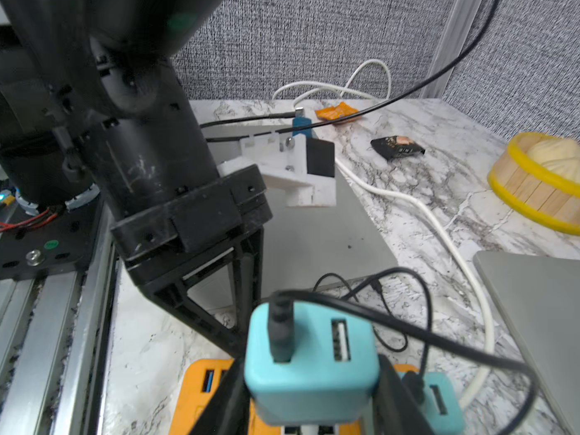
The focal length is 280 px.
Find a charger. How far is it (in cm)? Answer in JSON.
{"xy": [311, 366], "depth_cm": 8.3}
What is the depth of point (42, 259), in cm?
24.0
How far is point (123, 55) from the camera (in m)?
0.102
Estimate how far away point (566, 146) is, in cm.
40.8
